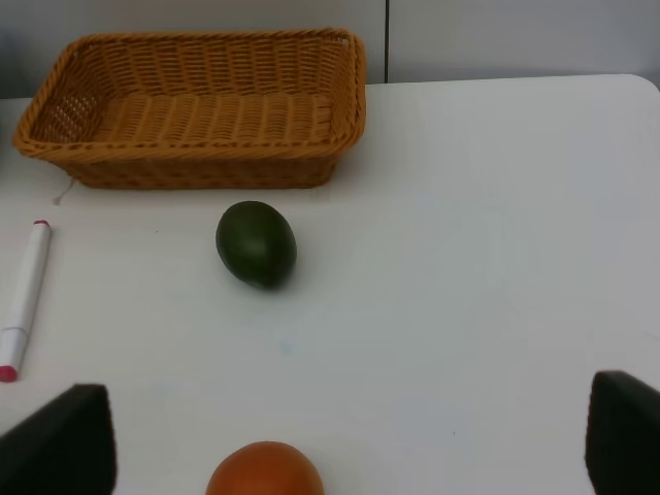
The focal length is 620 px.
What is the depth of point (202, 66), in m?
0.704
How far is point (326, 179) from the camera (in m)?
0.572
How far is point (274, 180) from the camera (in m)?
0.567
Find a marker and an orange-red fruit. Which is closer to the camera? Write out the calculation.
Marker: at (24, 297), depth ≈ 49.0 cm
Orange-red fruit: at (266, 472), depth ≈ 33.5 cm
Compare the depths: 33.5 < 49.0
Closer: orange-red fruit
